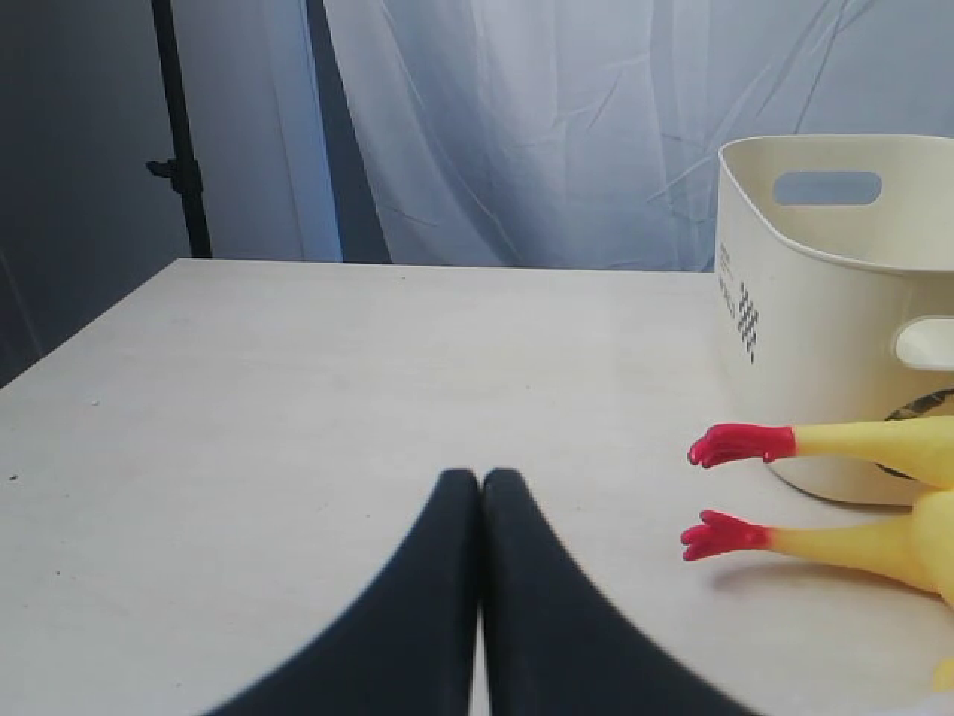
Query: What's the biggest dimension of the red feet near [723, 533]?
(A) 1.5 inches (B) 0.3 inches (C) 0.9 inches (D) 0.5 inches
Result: A
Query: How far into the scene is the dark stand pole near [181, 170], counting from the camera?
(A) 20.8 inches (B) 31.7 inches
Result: B
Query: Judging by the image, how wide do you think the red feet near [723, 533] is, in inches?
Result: 0.7 inches
